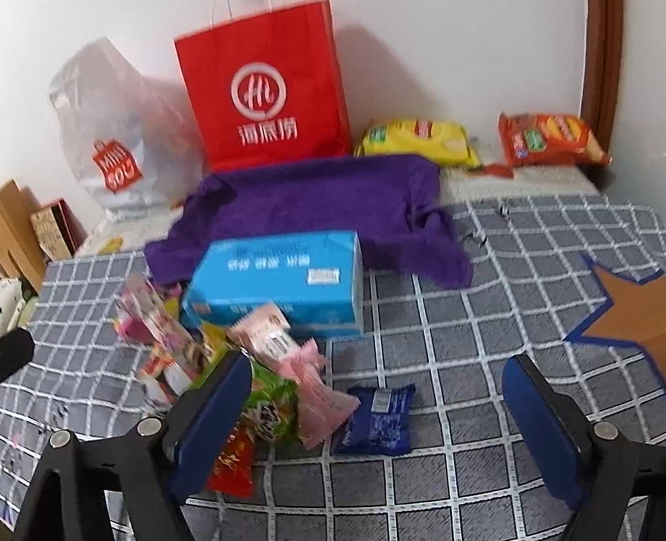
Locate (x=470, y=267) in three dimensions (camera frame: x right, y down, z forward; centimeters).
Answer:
(13.7, -0.2, 33.0)

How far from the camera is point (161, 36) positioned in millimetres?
476

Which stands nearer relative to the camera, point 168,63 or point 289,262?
point 289,262

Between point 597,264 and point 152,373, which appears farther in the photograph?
point 597,264

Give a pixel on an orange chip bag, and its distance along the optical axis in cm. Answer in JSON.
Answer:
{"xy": [550, 138], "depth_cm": 45.8}

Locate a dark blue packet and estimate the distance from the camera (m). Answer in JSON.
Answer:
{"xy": [378, 420], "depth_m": 0.224}

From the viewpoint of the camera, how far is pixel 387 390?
0.825 ft

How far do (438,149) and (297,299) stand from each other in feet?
1.125

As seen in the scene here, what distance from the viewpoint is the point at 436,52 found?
48.2 cm

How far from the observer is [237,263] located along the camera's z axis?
12.22 inches

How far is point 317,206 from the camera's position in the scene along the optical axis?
0.463 m

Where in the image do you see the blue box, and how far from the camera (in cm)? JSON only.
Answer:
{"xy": [278, 282], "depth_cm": 28.5}

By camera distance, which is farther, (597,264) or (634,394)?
(597,264)

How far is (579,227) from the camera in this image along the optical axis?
34.5 cm

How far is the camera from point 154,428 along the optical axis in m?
0.074

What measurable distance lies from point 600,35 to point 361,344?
2.101ft

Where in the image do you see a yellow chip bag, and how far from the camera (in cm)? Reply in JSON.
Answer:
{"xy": [418, 138], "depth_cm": 49.5}

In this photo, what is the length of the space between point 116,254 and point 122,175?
142 millimetres

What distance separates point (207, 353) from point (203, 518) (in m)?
0.130

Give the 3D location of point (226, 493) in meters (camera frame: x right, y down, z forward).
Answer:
(-0.084, 0.163, 0.211)

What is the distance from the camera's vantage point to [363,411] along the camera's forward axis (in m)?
0.235
